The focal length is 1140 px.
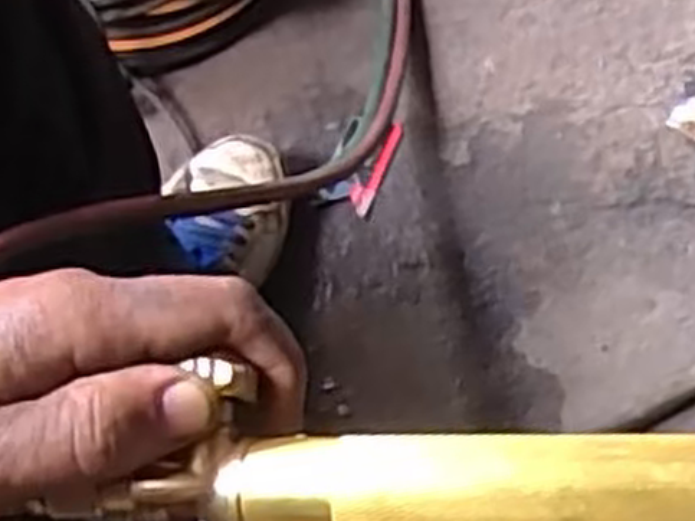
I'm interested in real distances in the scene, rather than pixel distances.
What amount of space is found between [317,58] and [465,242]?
21.9 centimetres

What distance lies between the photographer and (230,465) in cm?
30.3

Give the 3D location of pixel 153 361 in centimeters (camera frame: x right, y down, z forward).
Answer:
(-4.8, 2.6, 30.4)

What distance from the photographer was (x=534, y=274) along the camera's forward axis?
914mm

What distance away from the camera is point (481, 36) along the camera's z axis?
1.015 meters

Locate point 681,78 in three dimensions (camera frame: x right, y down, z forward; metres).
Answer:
(0.292, -0.159, 0.963)

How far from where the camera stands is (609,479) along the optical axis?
27.7 cm

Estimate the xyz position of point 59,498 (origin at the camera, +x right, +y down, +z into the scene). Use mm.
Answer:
(-70, 60, 299)

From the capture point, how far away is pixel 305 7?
1.037 metres

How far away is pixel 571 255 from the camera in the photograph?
91.9 centimetres

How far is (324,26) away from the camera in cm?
102.5

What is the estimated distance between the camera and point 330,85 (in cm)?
100.4

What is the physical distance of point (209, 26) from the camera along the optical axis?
102.3cm
